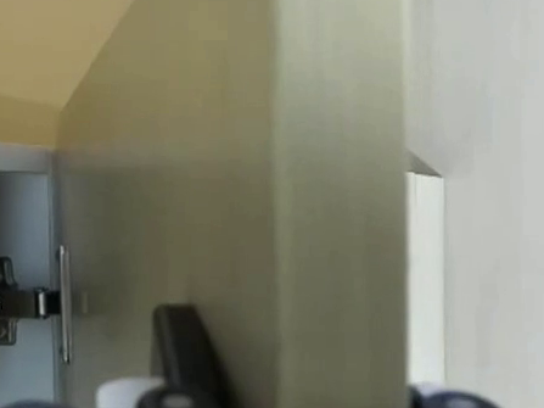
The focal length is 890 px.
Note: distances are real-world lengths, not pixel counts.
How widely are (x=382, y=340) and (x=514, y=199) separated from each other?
6.791ft

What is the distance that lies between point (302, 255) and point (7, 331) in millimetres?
413

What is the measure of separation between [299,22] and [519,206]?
81.68 inches

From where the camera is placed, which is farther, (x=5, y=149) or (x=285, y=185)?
(x=5, y=149)

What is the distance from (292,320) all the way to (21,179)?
395 millimetres

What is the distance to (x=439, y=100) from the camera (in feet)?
7.11

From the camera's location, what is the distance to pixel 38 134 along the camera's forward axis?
1056 mm

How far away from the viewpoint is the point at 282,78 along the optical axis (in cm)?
12.6

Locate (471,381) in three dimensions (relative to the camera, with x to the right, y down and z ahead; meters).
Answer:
(0.450, 0.414, 2.168)

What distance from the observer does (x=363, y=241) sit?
0.13m

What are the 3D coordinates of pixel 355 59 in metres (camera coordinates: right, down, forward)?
(0.011, -0.020, 0.128)

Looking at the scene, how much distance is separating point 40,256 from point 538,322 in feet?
5.89

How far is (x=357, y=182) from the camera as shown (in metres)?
0.13

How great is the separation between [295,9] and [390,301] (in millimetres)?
42

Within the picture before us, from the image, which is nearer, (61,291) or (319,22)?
(319,22)

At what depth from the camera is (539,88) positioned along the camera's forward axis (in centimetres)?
211.7

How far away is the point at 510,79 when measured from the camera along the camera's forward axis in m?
2.13

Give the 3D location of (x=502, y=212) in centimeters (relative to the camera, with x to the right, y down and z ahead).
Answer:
(50.0, 2.4, 214.0)

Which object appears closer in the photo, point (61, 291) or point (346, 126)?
point (346, 126)

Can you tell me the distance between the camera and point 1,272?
0.50 m

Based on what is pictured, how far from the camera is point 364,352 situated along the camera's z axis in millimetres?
127
